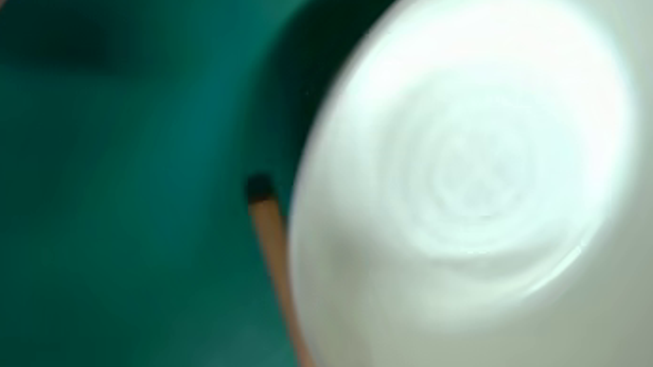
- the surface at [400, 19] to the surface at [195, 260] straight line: 7.7 cm
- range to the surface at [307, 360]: 17.1 cm
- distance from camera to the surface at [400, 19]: 14.3 cm
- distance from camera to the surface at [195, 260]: 15.7 cm
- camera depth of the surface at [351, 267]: 15.9 cm
